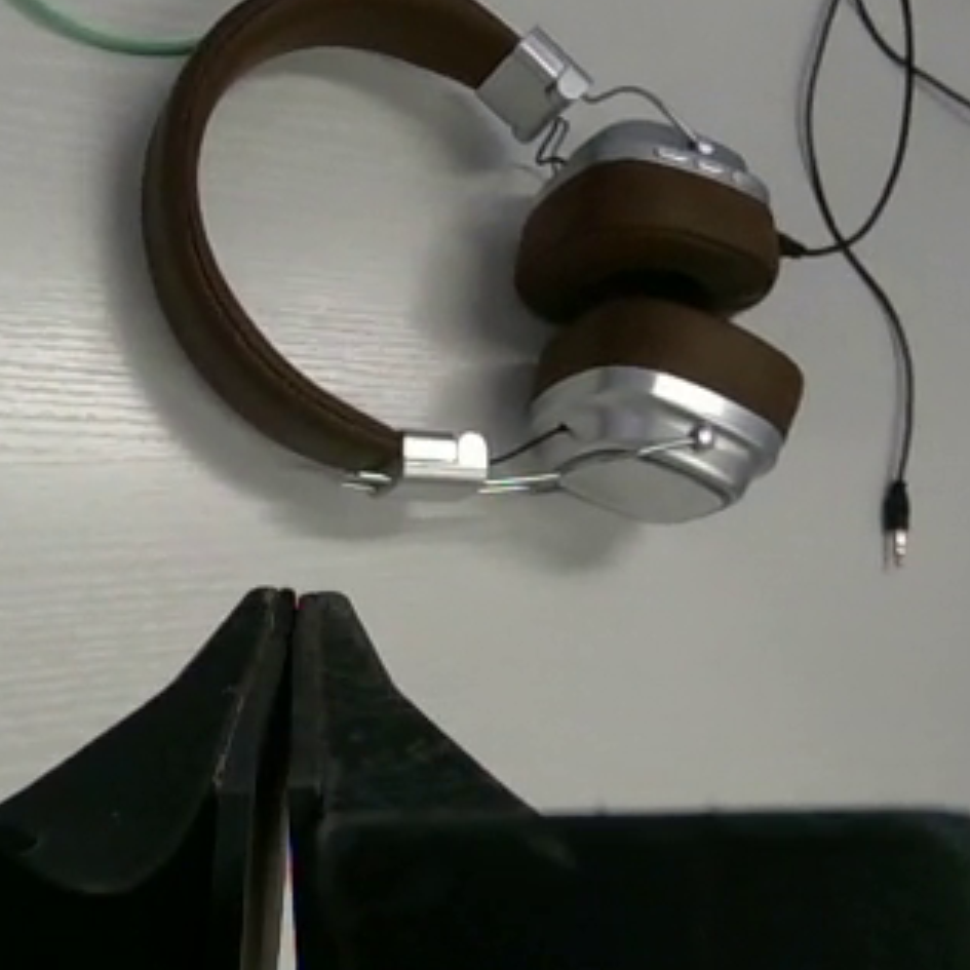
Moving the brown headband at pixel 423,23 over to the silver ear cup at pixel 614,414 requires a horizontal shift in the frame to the right.
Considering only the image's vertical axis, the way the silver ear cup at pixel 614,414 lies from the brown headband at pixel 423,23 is down.
